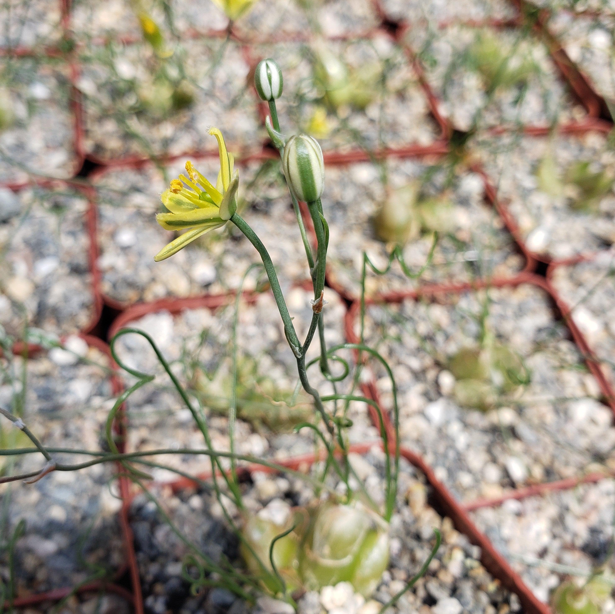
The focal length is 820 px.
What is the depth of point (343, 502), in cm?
22.9
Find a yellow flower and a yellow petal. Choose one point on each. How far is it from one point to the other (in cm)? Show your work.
Yellow flower: pixel (199, 201), depth ≈ 16.7 cm
Yellow petal: pixel (182, 242), depth ≈ 15.7 cm
Offset across the image ≈ 0.9 cm
Depth offset = 16.7 − 15.7 = 1.0 cm
Distance = √(offset across the image² + depth offset²) = √(0.9² + 1.0²) = 1.3 cm
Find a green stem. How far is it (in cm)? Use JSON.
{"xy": [271, 280], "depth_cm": 15.6}
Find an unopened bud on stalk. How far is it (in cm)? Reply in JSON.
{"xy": [304, 168], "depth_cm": 14.8}
